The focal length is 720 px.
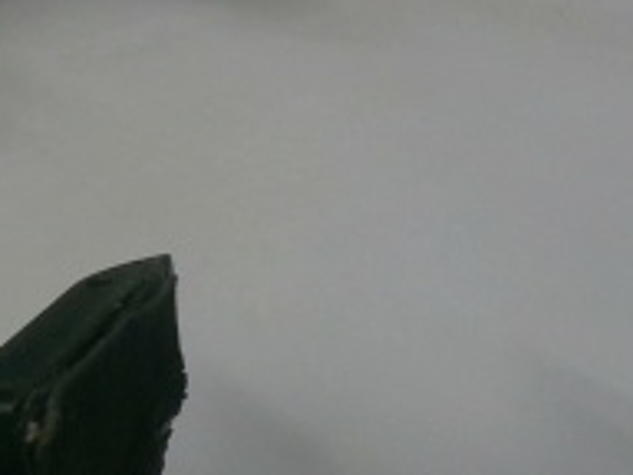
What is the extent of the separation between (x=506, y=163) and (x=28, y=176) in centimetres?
14.1

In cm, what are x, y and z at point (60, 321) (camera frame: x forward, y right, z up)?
(8.0, -2.7, -0.9)

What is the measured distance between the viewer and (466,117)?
0.763 ft

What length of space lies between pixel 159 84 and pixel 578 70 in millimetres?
148

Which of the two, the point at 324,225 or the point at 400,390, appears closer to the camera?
the point at 400,390

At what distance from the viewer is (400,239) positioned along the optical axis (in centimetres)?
19.2

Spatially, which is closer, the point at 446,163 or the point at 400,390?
the point at 400,390

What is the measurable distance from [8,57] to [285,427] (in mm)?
185

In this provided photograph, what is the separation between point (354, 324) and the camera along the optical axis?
0.561ft

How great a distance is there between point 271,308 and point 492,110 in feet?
0.359

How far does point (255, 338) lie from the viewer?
0.554 feet

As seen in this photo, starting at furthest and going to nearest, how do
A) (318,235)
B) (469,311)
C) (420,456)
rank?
1. (318,235)
2. (469,311)
3. (420,456)

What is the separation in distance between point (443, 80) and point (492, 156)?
0.046 m

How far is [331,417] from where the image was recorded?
0.152 metres

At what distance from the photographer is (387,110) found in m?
0.237

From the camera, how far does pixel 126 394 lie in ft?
0.264

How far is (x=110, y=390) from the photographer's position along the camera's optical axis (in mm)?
77

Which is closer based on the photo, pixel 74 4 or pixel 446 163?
pixel 446 163

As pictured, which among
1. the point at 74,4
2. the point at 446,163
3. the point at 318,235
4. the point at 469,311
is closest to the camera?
the point at 469,311

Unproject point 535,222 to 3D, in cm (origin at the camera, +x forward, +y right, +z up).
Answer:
(19.5, 6.1, 0.4)

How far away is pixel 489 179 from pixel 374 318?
2.52 inches

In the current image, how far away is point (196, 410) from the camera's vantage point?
0.155 metres

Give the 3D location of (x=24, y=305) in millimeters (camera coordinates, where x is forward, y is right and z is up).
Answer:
(179, -70, -16)
